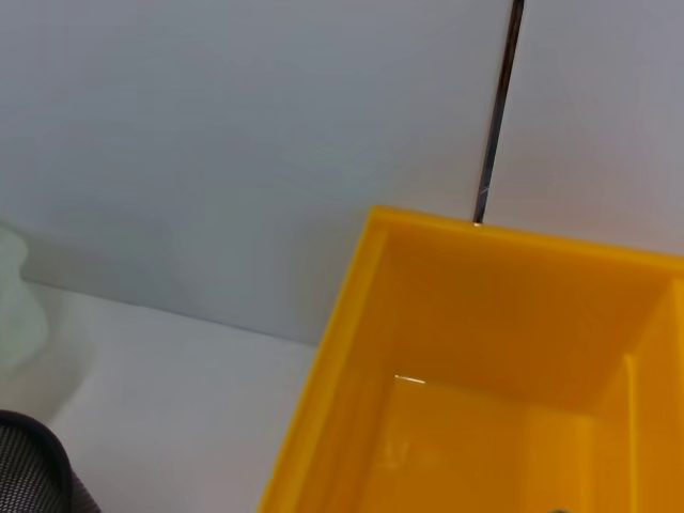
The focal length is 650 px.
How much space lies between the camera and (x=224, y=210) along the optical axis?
0.323m

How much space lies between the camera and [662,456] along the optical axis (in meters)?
0.255

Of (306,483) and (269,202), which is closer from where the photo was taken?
(306,483)

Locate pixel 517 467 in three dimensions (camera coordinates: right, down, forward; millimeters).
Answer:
(86, 107, 332)

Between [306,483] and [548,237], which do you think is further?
[548,237]

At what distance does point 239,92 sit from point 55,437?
15.0 cm

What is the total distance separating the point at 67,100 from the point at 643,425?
11.52 inches

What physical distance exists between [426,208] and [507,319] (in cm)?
7.1

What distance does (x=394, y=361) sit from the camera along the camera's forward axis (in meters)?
0.362

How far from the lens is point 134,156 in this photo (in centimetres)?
31.4

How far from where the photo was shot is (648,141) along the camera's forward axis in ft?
0.811

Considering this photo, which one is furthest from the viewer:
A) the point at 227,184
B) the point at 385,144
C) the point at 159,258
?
the point at 159,258

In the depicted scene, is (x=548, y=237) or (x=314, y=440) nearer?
(x=314, y=440)

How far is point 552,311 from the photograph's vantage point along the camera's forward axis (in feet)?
0.996

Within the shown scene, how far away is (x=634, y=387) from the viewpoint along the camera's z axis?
295 mm

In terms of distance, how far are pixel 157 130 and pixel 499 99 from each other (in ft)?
0.501

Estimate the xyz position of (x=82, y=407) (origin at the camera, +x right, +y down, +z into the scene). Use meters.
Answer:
(-0.147, 0.083, 0.361)

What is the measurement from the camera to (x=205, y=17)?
0.813 feet

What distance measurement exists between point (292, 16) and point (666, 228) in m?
0.175

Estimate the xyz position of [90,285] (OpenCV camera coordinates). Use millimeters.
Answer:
(-163, 18, 410)

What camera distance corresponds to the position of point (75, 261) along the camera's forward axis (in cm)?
39.5

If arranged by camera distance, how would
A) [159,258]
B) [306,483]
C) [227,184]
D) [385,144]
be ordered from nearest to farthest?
1. [306,483]
2. [385,144]
3. [227,184]
4. [159,258]

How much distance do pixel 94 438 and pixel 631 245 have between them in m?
0.285
